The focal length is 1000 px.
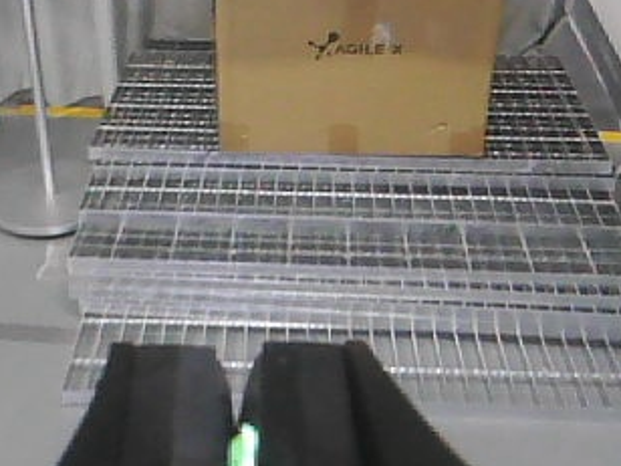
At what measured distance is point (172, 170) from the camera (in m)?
1.830

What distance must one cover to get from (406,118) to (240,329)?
472 millimetres

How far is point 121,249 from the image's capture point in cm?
169.5

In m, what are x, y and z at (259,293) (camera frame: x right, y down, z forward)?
(-0.087, 0.102, 1.688)

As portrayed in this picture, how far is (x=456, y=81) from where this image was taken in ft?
5.684

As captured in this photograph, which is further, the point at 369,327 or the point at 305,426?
the point at 369,327

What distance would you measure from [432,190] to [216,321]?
1.517 ft

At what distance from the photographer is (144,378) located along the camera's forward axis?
0.364 feet

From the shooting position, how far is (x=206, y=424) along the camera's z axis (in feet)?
0.336

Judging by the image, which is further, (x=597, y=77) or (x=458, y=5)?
(x=597, y=77)

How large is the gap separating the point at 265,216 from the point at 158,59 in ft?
2.046

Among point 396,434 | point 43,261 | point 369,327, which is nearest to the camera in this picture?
point 396,434

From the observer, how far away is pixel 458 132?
5.868 ft

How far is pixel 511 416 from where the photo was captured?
5.246 ft

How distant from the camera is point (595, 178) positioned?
1.836 m

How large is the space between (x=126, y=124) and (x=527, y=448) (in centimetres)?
94.1

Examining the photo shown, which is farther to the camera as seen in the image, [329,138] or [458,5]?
[329,138]

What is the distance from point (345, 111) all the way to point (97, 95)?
32.97 inches

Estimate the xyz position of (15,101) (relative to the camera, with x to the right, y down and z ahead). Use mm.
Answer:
(-724, -321, 2379)

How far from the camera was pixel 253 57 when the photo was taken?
169.4cm

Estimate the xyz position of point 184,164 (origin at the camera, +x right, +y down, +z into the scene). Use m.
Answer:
(-0.234, -0.127, 1.827)

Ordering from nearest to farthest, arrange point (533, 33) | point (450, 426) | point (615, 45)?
1. point (450, 426)
2. point (533, 33)
3. point (615, 45)
